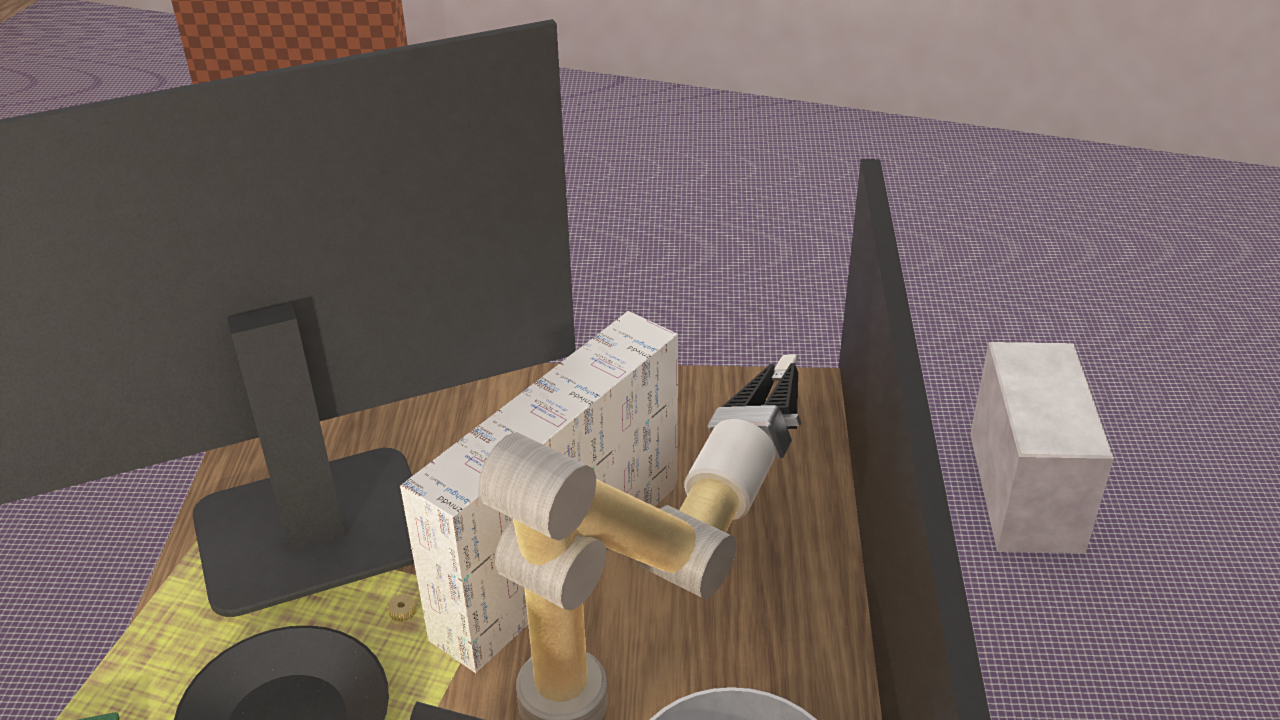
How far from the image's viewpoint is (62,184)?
0.989m

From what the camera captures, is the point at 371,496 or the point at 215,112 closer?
the point at 215,112

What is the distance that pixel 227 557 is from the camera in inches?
49.55

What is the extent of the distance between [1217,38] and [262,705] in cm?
300.4

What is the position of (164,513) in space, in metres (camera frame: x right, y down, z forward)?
(-0.914, 0.295, 2.485)

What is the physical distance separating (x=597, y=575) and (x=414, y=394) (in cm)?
31.7

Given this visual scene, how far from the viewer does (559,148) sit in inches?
44.88

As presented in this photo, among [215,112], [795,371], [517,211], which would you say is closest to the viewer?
[215,112]

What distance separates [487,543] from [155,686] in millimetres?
339

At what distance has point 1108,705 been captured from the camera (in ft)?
6.939

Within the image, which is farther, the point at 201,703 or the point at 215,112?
the point at 201,703

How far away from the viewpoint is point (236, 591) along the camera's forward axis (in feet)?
4.019

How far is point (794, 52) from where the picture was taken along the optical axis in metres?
3.658

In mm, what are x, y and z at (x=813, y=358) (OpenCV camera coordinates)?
(379, -3, 2824)

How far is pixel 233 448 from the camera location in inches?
54.94

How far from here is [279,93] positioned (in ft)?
3.321

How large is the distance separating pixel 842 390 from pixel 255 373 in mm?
653
